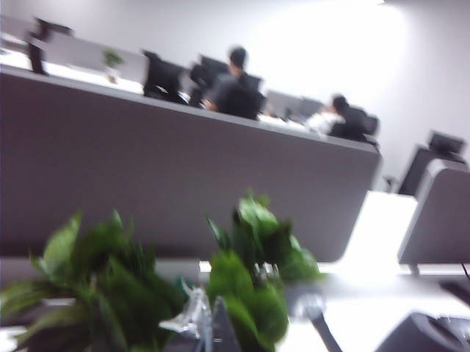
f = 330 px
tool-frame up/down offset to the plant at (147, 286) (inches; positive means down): 6.2
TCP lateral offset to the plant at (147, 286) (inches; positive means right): -3.1
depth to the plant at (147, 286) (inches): 12.1
